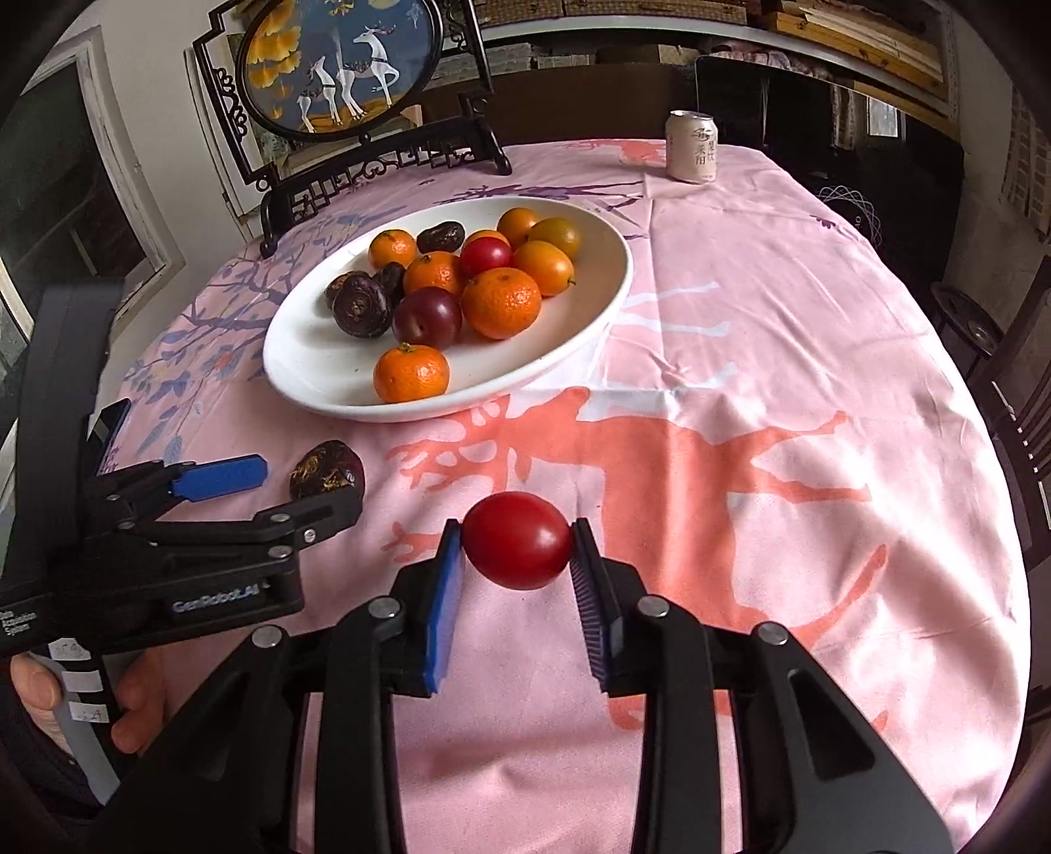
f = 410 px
To centre the drink can at (691, 134) in the photo, should the camera be panned right or left?
a: left
b: right
b
Sweeping a sheet leftward across the whole view, which ends up covered first: the drink can at (691, 134) or the shiny smooth red tomato at (516, 538)?
a: the shiny smooth red tomato
b: the drink can
b
If the drink can at (691, 134) and the shiny smooth red tomato at (516, 538) swapped places, would the drink can at (691, 134) end up farther from the camera than it is now?
a: no
b: yes
a
If a sensor reports each object's distance from the lens in meters, which reading would be higher, the shiny smooth red tomato at (516, 538) or the drink can at (691, 134)?
a: the drink can
b: the shiny smooth red tomato
a
One statement says the white plate at (322, 368) is right of the image centre; another says it is left. Which should be rejected, the first or the second?
a: the second
b: the first
b
